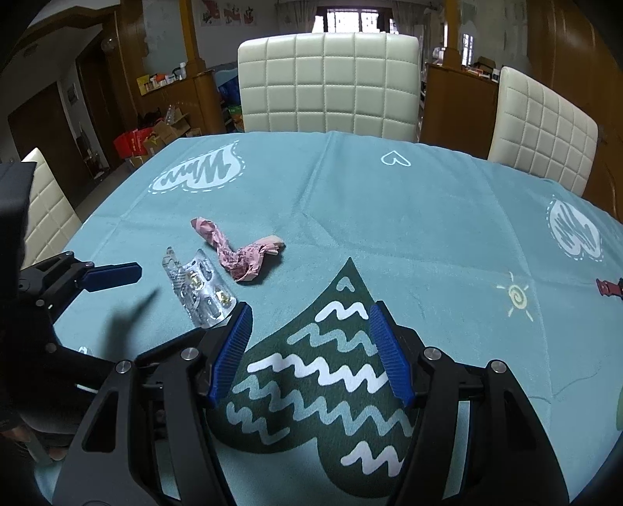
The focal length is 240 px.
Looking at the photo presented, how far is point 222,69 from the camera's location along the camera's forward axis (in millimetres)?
2620

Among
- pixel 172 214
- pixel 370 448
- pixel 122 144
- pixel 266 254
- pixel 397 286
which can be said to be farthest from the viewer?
pixel 122 144

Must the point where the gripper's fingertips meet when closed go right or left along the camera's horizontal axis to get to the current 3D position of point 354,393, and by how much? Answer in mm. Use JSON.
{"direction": "right", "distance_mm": 25}

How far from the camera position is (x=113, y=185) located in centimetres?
211.4

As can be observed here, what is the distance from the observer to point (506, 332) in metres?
0.135

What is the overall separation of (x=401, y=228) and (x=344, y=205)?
0.063 meters

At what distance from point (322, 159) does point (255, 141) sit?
0.487 ft

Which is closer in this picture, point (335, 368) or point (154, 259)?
point (335, 368)

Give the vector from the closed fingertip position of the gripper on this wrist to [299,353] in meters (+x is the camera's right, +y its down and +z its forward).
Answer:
(-0.009, 0.031, 0.017)

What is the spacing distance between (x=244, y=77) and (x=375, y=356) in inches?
22.64

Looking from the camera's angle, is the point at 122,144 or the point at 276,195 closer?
the point at 276,195

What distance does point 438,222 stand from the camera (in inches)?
8.63

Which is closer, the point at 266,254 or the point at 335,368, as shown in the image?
the point at 335,368

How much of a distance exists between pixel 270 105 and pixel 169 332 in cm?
49.8

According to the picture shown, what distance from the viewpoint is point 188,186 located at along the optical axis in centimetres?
29.8

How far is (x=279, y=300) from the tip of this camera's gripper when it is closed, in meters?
0.052

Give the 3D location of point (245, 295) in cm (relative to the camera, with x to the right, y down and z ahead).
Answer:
(-5.0, 3.5, 17.8)

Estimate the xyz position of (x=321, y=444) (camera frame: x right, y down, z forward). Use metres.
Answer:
(0.006, 0.113, 0.105)

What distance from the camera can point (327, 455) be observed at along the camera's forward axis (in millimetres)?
100

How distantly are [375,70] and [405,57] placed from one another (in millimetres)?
70

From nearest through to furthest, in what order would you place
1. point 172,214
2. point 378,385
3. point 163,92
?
point 378,385 < point 172,214 < point 163,92

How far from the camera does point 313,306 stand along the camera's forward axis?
17.0cm

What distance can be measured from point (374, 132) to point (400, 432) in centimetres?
50.5

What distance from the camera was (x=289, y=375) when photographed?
13.7cm

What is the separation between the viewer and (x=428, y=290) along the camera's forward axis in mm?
171

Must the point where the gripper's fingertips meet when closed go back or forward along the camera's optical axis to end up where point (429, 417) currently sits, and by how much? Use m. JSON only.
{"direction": "back", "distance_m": 0.081}

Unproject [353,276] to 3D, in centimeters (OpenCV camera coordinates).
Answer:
(3.3, 2.1, 18.5)
